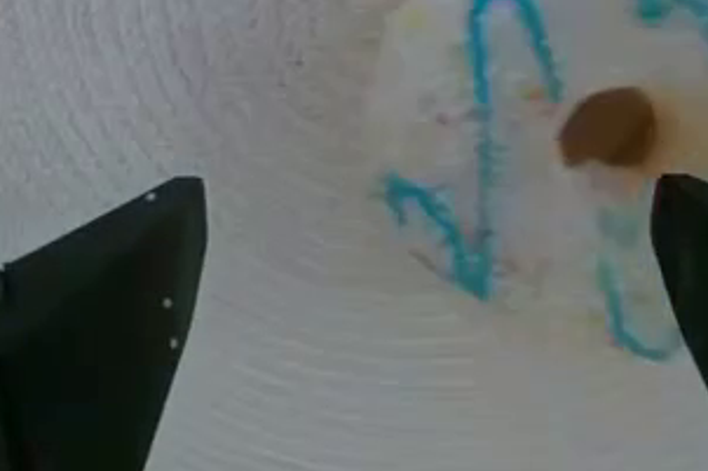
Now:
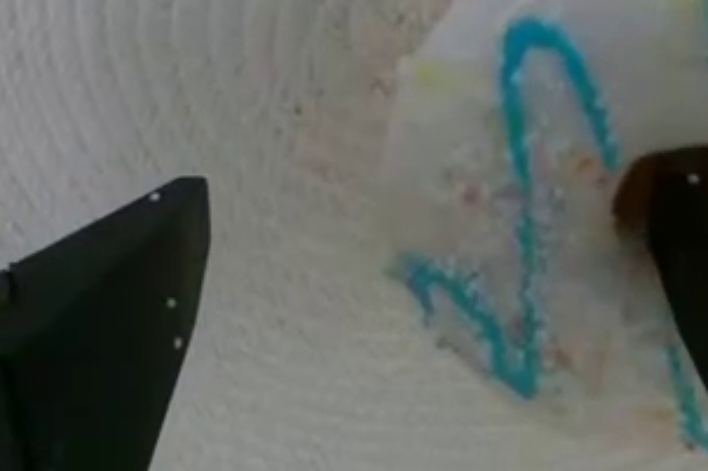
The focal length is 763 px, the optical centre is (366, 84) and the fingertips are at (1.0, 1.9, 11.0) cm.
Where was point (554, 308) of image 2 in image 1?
[506, 218]
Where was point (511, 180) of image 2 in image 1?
[474, 106]
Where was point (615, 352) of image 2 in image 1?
[555, 260]
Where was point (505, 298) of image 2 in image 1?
[465, 209]
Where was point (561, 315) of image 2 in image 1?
[511, 225]
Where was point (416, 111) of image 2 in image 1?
[399, 48]
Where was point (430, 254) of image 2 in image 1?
[405, 171]
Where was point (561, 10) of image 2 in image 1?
out of view
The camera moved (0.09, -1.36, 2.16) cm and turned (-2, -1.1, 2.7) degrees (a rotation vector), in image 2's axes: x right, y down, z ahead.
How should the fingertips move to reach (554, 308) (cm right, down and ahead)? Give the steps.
Match in image 1: (506, 218)
Lens distortion: small
Corrected for the turn = (506, 218) rotated by (2, 1.1, -2.7) degrees = (526, 184)
Shift in y = 184 - 308 = -124 px
Pixels from centre = 184 - 84 = 100 px
Depth = (focal length * move down - pixels from centre * move ahead) / shift = (763 * (-1.36) - 100 * 2.16) / (-124) = (-1037.68 - 216) / (-124) = -1253.68 / (-124) = 10.1 cm
Right of the camera = (x - centre x) * depth / focal length = (554 - 366) * 10.1 / 763 = 2.5 cm
Down from the camera = (y - centre y) * depth / focal length = (308 - 84) * 10.1 / 763 = 3.0 cm
Offset = (right, down, depth) - fingertips = (2.5, 3.0, 10.1) - (1.0, 1.9, 11.0) = (1.5, 1.1, -0.9) cm
Between the fingers? yes
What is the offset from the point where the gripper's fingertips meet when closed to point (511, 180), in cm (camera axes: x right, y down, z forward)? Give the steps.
Match in image 1: (474, 106)
Lens distortion: small
Corrected for the turn = (474, 106) rotated by (2, 1.1, -2.7) degrees = (489, 74)
Shift in y = 74 - 180 = -106 px
Pixels from centre = 74 - 84 = -10 px
Depth = (focal length * move down - pixels from centre * move ahead) / shift = (763 * (-1.36) - (-10) * 2.16) / (-106) = (-1037.68 - (-21.6)) / (-106) = -1016.08 / (-106) = 9.6 cm
Right of the camera = (x - centre x) * depth / focal length = (511 - 366) * 9.6 / 763 = 1.8 cm
Down from the camera = (y - centre y) * depth / focal length = (180 - 84) * 9.6 / 763 = 1.2 cm
Offset = (right, down, depth) - fingertips = (1.8, 1.2, 9.6) - (1.0, 1.9, 11.0) = (0.8, -0.7, -1.4) cm
Between the fingers? maybe
